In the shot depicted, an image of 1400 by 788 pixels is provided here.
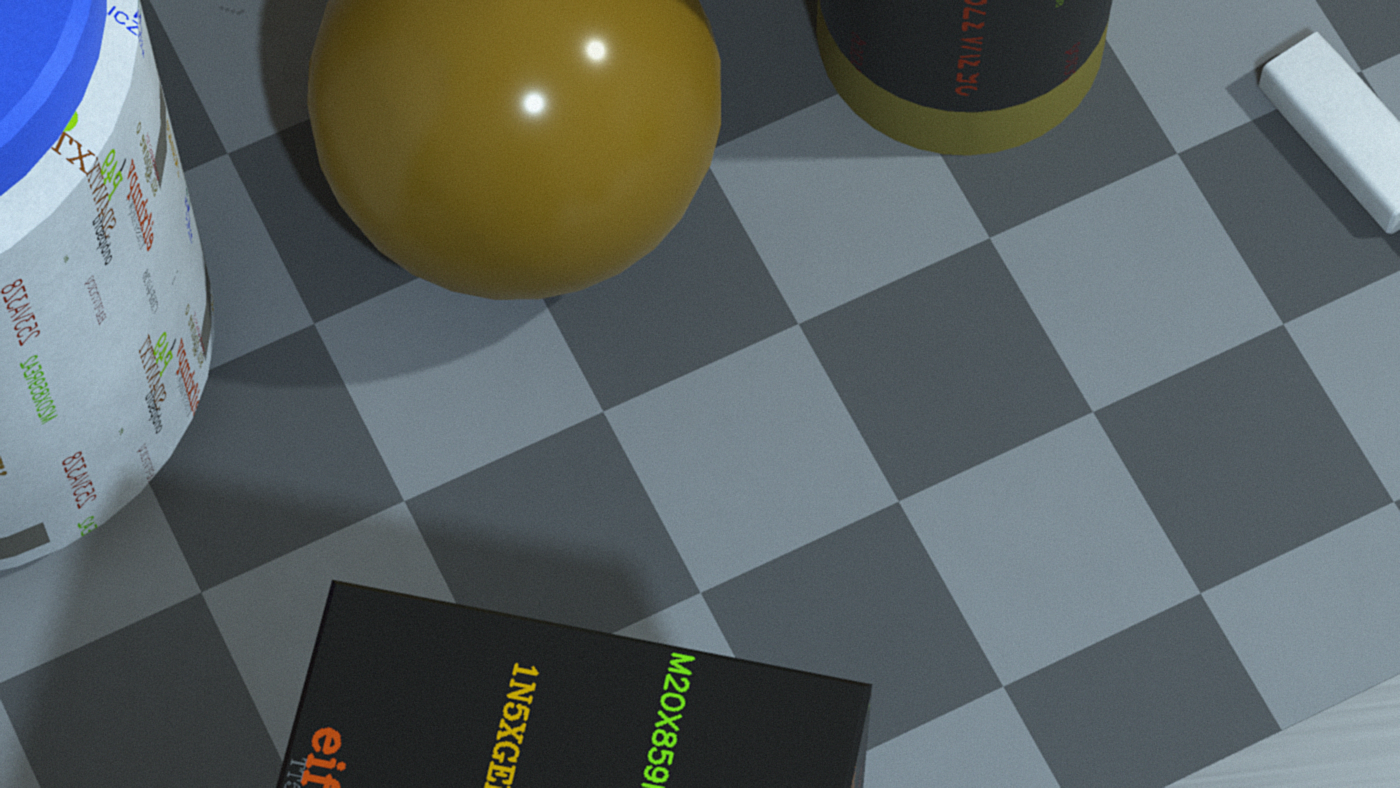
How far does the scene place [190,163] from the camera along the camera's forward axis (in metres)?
0.69

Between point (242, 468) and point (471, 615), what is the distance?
0.575 ft

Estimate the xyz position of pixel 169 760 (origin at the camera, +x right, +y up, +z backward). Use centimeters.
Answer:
(-8.4, -5.8, -64.6)

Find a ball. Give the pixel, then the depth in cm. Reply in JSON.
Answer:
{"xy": [515, 133], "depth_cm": 62.7}

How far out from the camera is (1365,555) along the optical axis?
0.66 m

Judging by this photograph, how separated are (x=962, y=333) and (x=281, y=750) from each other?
0.13m

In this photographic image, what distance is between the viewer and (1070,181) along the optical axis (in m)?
0.69

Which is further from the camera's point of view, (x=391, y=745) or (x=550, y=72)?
(x=550, y=72)

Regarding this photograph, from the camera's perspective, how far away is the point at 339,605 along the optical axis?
50.0cm

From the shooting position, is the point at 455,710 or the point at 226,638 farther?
the point at 226,638

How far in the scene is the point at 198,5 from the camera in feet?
2.31

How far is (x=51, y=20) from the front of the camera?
1.847 ft

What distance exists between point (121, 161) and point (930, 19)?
140 millimetres

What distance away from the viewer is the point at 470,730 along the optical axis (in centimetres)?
49.3

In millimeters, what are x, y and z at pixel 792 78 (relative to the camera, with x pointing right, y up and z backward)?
(16, 54, -698)

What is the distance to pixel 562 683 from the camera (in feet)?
1.63

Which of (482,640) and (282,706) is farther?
(282,706)

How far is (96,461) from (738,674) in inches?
6.92
